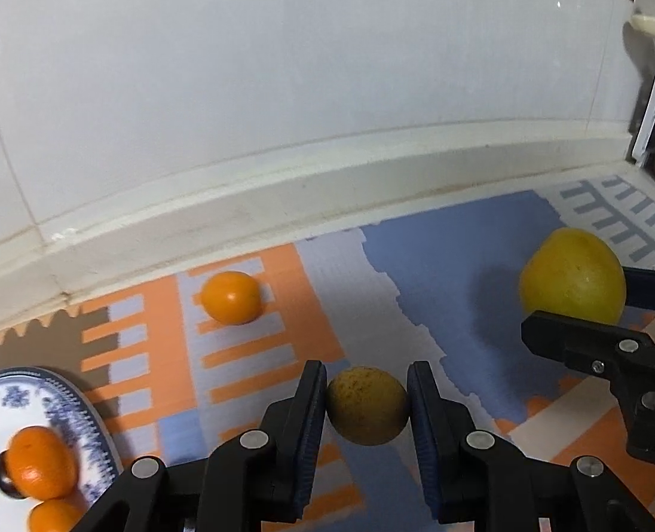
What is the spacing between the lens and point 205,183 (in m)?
0.251

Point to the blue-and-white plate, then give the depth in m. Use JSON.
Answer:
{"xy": [90, 434], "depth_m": 0.146}

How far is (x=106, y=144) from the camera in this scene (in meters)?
0.206

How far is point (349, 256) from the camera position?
0.254 m

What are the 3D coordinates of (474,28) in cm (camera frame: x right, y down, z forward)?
(11.5, -19.8, 23.9)

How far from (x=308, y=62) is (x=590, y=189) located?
32.6 centimetres

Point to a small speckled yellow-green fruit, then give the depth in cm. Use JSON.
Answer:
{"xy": [368, 406], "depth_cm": 10.4}

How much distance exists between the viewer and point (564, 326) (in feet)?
0.371

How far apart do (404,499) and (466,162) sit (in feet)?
0.917

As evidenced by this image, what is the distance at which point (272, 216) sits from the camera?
0.902 feet

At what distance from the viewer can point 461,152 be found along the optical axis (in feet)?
0.986

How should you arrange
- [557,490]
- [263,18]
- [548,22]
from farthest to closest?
1. [548,22]
2. [263,18]
3. [557,490]

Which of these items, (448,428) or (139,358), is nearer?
(448,428)

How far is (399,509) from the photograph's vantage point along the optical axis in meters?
0.131

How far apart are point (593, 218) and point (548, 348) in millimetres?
250

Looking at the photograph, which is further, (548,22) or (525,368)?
(548,22)

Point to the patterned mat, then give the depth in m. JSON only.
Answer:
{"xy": [431, 255], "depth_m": 0.253}

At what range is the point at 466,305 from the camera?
218 millimetres

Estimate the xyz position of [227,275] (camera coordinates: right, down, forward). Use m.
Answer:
(-0.058, 0.005, 0.209)

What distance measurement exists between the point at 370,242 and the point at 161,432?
0.186m
